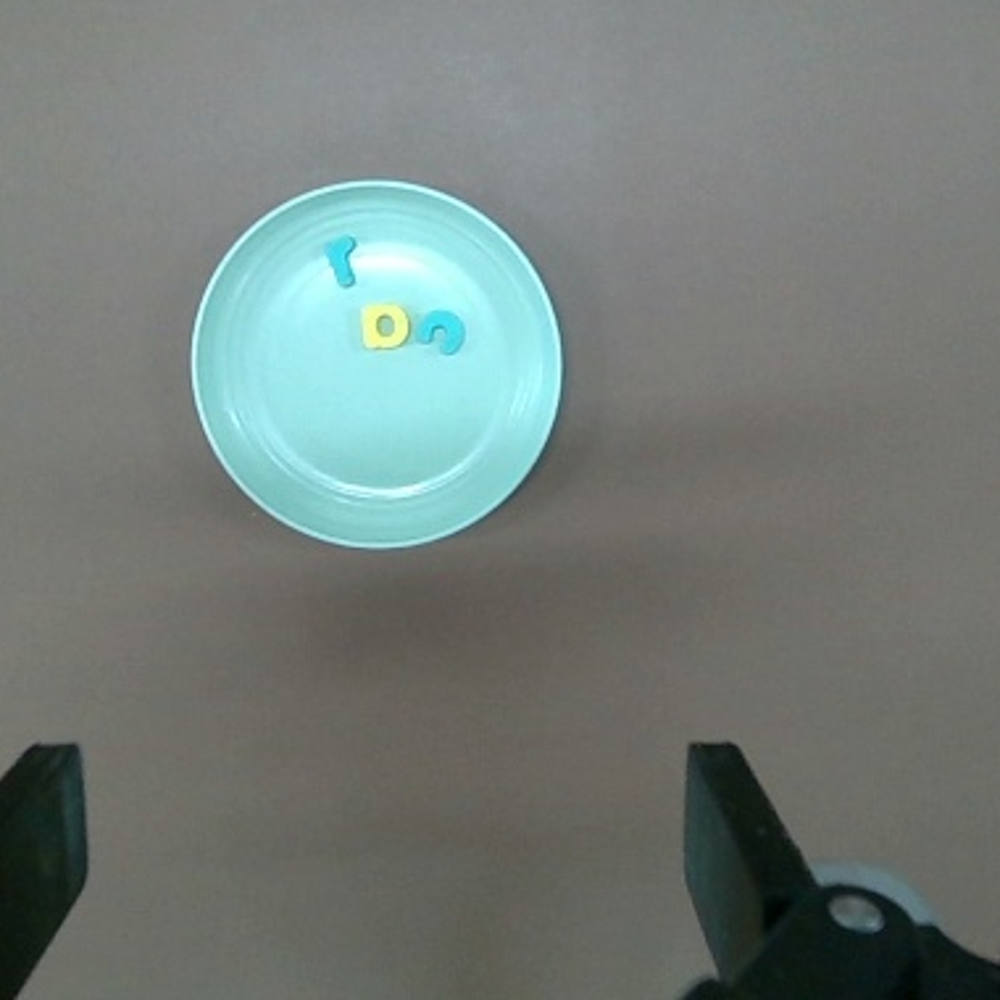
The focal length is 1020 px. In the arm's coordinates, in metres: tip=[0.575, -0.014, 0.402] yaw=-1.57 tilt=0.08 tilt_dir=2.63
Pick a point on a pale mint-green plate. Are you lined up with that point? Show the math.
Pale mint-green plate: at (377, 448)
Where the gripper would land: (463, 377)
Error right in the picture ≈ -0.048 m
Error up in the picture ≈ -0.039 m
Picture right, in the arm's axes = (cos(yaw), sin(yaw)) = (cos(-1.57), sin(-1.57)) = (0.001, -1.000)
Picture up, in the arm's axes = (-sin(yaw), cos(yaw)) = (1.000, 0.001)
Move = error right × picture right + error up × picture up = -0.048 × (0.001, -1.000) + (-0.039) × (1.000, 0.001) = (-0.039, 0.048) m
Goal = tip + move = (0.575, -0.014) + (-0.039, 0.048) = (0.536, 0.034) m
Length of the move = √((-0.039)² + 0.048²) = 0.062 m
Lined up (within 0.02 m)? 0.062 ≥ 0.02, so no
